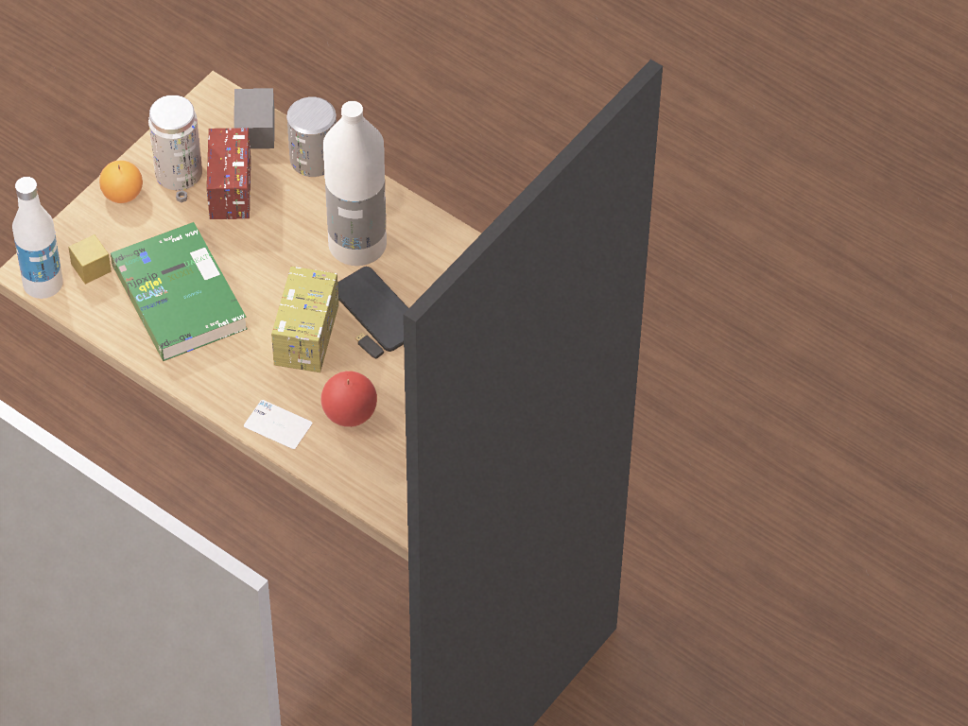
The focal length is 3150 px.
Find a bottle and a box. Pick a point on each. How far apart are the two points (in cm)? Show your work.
Bottle: at (354, 188), depth ≈ 457.6 cm
Box: at (229, 173), depth ≈ 473.1 cm
Gap across the image ≈ 19.8 cm
Depth gap = 473.1 − 457.6 = 15.5 cm
Distance = √(gap across the image² + depth gap²) = √(19.8² + 15.5²) = 25.1 cm
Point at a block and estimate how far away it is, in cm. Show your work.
Pixel: (255, 115)
Edge pixels: (253, 89), (253, 148)
Apparent size = 148 − 89 = 59 px
Physical size ≈ 9.3 cm
Depth = focal length × physical size / apparent size = 3150 × 9.3 / 59 = 496.5 cm
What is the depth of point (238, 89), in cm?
486.0
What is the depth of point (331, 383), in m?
4.517
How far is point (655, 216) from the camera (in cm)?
590.7
